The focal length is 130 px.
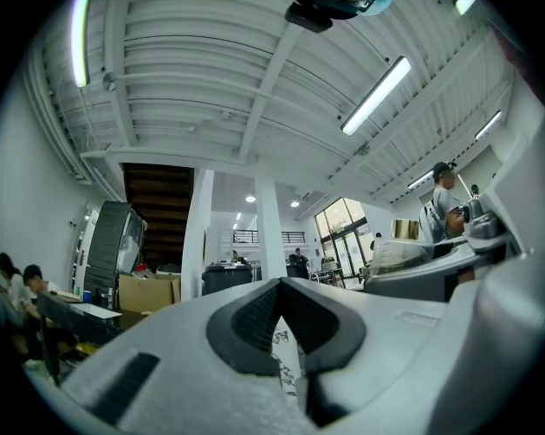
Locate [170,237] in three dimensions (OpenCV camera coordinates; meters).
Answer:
(-2.015, 0.393, 2.218)

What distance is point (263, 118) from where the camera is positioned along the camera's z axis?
54.48 inches

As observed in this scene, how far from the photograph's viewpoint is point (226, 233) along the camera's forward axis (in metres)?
2.56

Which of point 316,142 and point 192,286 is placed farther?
point 316,142

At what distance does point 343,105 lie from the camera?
4.040ft

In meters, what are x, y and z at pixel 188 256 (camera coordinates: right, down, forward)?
(-0.876, 0.406, 1.215)

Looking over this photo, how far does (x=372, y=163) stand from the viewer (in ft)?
7.14

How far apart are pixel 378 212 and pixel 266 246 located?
17.800 ft

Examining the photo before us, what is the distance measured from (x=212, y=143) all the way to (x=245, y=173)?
64.3cm

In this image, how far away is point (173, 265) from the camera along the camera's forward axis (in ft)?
5.27

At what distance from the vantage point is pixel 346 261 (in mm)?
5728

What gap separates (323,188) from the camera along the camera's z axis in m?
2.52

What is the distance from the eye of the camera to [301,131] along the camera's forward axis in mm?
1592

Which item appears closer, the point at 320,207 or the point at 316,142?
the point at 316,142

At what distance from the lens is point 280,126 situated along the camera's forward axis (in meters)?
1.50

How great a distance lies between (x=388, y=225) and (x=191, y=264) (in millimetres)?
6020

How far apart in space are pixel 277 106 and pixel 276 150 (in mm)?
662

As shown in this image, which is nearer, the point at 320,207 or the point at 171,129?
the point at 171,129

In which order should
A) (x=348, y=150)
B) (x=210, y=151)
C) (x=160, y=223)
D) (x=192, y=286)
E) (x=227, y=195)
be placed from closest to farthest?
(x=192, y=286), (x=210, y=151), (x=348, y=150), (x=160, y=223), (x=227, y=195)

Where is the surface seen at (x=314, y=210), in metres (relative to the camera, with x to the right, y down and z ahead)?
(2.317, -0.380, 6.959)

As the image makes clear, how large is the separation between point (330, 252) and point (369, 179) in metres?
4.61

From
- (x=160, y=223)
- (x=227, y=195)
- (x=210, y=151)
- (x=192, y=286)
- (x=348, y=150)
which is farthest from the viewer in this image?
(x=227, y=195)

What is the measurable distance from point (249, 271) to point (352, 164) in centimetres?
245.2
